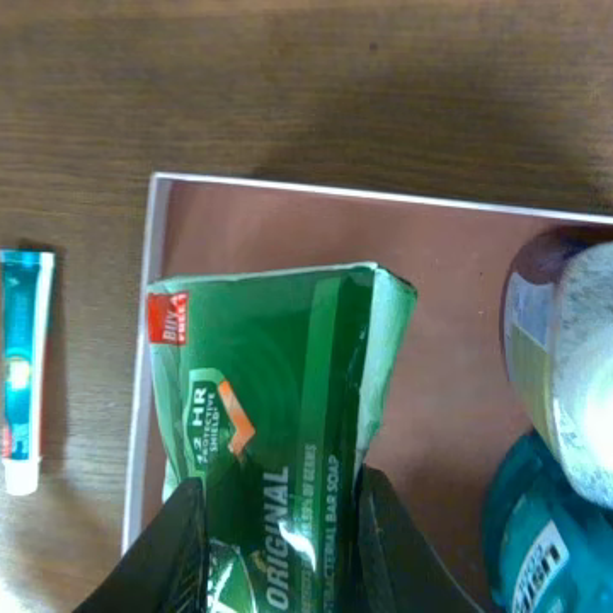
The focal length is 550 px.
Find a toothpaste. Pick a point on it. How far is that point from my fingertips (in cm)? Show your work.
Where the fingertips would meet: pixel (254, 508), depth ≈ 9.5 cm
Toothpaste: pixel (28, 264), depth ≈ 31.7 cm
Forward = object depth − fingertip depth = 31.7 − 9.5 = 22.2 cm
Right of the fingertips ≈ -13.1 cm
Down from the fingertips ≈ -5.8 cm
Distance = √(forward² + right² + down²) = √(22.2² + (-13.1)² + (-5.8)²) = 26.4 cm
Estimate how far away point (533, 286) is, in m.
0.201
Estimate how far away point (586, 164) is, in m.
0.244
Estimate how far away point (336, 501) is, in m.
0.080
